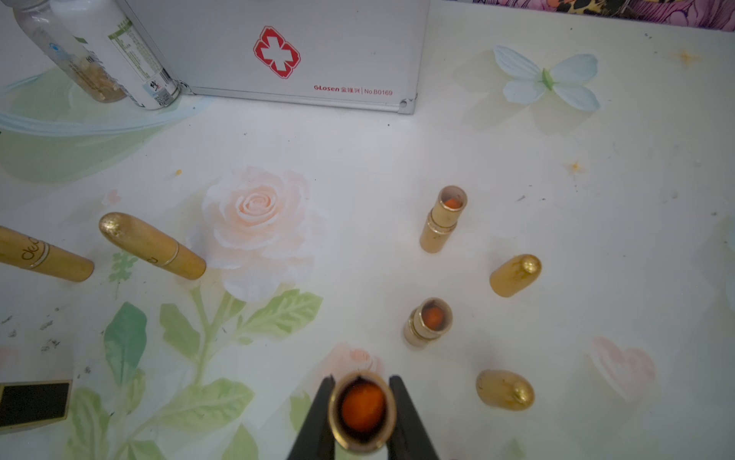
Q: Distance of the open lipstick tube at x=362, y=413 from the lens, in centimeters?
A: Roughly 6.4 cm.
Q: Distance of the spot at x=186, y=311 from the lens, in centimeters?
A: Roughly 19.1 cm.
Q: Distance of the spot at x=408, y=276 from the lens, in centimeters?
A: Roughly 19.3 cm.
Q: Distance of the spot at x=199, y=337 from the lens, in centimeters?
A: Roughly 18.4 cm.
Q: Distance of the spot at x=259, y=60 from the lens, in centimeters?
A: Roughly 23.3 cm.
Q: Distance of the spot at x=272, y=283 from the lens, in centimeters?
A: Roughly 19.6 cm.
